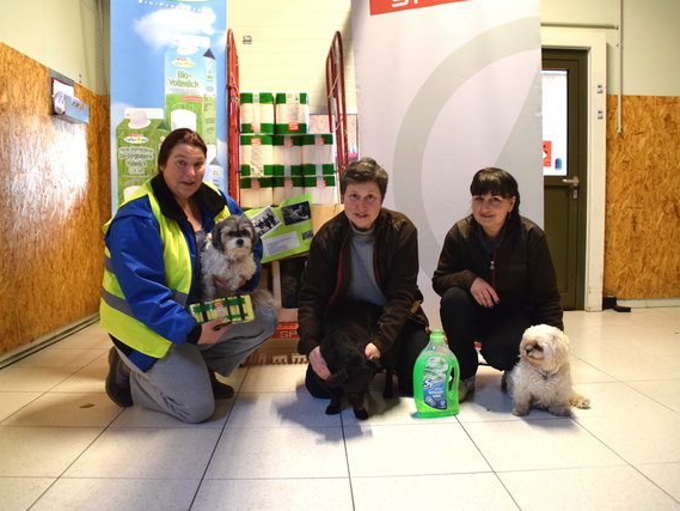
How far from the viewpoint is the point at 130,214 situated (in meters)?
1.79

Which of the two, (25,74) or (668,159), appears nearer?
(25,74)

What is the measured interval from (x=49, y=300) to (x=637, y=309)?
4.39 m

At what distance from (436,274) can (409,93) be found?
1.14m

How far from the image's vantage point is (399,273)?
206 cm

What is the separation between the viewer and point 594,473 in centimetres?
153

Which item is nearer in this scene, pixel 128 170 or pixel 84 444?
pixel 84 444

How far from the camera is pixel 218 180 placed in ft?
9.67

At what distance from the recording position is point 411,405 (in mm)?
2084

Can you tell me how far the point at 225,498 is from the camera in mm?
1386

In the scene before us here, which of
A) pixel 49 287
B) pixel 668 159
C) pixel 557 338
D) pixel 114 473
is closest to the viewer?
pixel 114 473

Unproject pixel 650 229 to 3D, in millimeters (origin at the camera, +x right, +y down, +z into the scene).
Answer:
(2533, -215, 4091)

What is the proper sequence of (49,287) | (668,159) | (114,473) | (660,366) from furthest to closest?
(668,159) > (49,287) > (660,366) > (114,473)

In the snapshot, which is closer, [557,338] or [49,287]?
[557,338]

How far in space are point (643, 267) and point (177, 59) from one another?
388cm

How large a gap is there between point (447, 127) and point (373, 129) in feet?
1.40

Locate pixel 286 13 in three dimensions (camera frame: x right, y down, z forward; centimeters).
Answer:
(-41, -185, 378)

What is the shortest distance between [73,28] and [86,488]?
3.37 meters

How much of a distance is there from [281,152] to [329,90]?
3.02 feet

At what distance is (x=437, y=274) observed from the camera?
231 centimetres

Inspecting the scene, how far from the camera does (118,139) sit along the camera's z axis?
292cm

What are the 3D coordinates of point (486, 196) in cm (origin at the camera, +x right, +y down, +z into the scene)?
(60, -24, 203)

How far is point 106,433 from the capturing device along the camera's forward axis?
180cm
